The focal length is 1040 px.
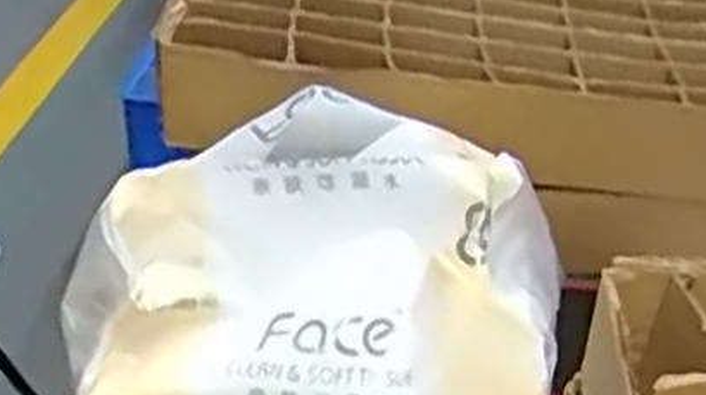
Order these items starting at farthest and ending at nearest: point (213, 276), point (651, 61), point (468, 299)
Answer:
point (651, 61)
point (213, 276)
point (468, 299)

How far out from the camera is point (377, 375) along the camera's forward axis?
350 mm

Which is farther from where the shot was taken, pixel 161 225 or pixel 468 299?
pixel 161 225

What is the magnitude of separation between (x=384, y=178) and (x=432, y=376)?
0.221 ft

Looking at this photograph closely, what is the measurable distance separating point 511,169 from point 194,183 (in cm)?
11.3

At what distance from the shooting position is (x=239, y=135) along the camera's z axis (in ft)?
1.221

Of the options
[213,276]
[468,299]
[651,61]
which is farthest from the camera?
[651,61]

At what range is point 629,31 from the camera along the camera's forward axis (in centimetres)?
48.9

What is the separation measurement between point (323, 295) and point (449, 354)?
0.161 ft

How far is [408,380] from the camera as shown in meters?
0.345

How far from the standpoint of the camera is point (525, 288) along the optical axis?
1.207 feet

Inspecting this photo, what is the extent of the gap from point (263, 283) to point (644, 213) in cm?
18.0

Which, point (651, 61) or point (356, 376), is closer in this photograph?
point (356, 376)

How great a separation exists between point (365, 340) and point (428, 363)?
24 mm

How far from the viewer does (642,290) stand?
299 mm

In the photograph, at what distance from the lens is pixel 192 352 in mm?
357

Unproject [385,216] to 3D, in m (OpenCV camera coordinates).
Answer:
(0.011, 0.006, 0.350)

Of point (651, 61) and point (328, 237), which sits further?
point (651, 61)

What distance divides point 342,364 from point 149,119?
126.1 centimetres

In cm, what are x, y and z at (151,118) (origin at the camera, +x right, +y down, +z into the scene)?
(-29.2, -11.5, 156.2)

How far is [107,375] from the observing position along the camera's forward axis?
359mm

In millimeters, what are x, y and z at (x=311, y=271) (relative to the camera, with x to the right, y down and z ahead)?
(-14, 25, 357)

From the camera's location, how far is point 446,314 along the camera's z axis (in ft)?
1.107
